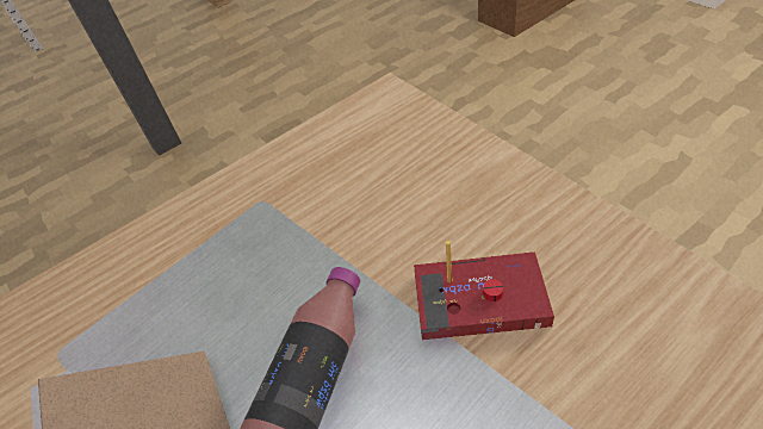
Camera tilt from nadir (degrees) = 42 deg
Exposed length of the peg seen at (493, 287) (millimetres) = 10mm
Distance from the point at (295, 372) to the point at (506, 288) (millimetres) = 203mm
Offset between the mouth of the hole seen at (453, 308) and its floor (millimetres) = 6mm
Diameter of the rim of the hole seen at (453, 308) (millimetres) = 12mm
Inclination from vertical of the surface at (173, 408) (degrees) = 60 deg
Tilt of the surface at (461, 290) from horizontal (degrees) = 0 deg
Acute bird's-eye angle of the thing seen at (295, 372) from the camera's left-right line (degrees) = 72 deg
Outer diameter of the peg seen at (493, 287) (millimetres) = 18mm
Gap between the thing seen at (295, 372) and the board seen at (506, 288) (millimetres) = 52mm
